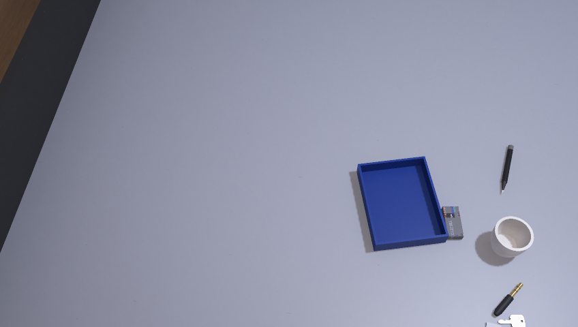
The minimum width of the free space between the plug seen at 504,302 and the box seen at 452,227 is 105 mm.
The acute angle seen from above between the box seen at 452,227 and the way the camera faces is 4 degrees.
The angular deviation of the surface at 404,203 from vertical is 90 degrees.
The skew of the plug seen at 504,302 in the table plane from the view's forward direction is 49 degrees.
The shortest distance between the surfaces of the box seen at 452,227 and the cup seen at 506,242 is 41 mm.
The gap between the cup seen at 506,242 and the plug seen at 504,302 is 40 mm.
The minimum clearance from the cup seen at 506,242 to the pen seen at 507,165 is 70 mm.
